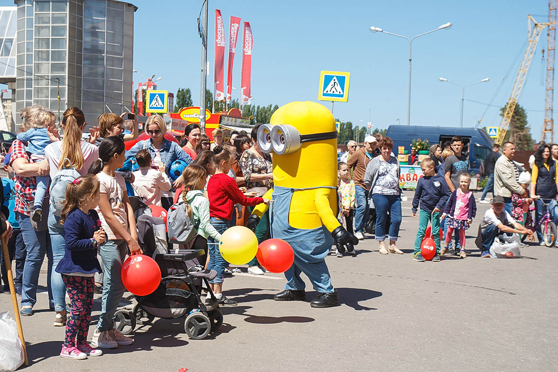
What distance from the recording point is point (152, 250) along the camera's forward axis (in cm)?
533

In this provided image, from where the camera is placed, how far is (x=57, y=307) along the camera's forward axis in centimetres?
549

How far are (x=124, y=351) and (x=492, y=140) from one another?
27014 millimetres

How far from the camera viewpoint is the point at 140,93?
217 ft

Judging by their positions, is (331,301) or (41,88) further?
(41,88)

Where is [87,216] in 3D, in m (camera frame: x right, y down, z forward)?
(-1.50, 0.24, 4.57)

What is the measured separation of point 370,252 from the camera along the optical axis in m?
10.4

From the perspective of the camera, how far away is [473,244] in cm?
1171

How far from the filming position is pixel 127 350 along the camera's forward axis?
16.0 feet

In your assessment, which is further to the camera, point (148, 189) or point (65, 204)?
point (148, 189)

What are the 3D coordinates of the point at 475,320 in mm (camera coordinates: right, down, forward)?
(1997, 1368, 5953)

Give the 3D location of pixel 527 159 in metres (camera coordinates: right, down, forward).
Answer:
(19.46, -2.06, 45.88)

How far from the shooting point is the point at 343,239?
19.0 ft

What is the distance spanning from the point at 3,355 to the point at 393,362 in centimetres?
294

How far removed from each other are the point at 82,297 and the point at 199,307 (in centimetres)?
114

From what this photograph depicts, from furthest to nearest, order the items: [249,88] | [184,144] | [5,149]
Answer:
[249,88], [5,149], [184,144]

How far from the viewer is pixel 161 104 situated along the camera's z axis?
2042cm

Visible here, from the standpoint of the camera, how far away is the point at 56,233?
17.9ft

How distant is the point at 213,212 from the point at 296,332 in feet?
5.63

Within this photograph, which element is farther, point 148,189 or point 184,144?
point 184,144

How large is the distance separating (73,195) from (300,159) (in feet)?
8.34

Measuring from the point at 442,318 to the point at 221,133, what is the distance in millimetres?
5846

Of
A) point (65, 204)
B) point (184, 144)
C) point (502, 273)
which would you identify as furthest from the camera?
point (184, 144)
